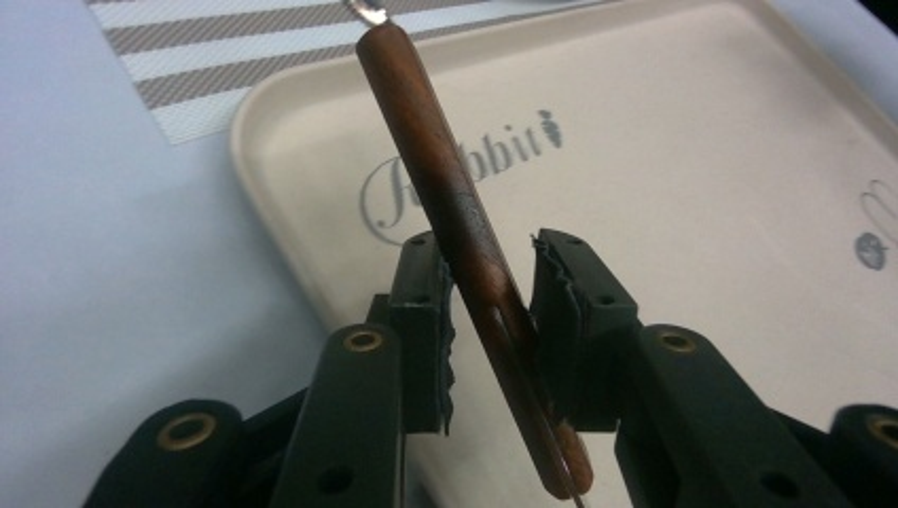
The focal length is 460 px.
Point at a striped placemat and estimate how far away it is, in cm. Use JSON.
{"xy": [210, 53], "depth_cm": 15.4}
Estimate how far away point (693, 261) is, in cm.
18.9
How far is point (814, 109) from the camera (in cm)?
29.6
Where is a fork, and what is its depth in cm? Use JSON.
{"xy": [467, 255], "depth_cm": 8.8}
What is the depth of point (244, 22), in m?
0.166
